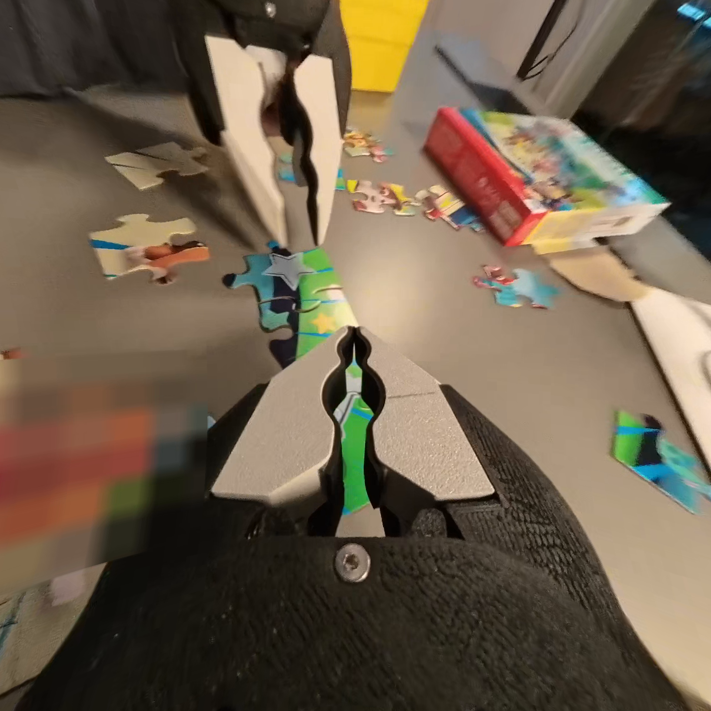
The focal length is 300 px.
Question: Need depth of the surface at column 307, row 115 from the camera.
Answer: 17.4 cm

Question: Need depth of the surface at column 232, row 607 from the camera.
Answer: 4.5 cm

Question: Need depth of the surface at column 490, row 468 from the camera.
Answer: 7.0 cm

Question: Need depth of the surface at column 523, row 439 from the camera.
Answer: 18.7 cm

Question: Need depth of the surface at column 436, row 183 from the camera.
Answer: 32.5 cm

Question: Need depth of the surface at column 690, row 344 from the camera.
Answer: 27.3 cm

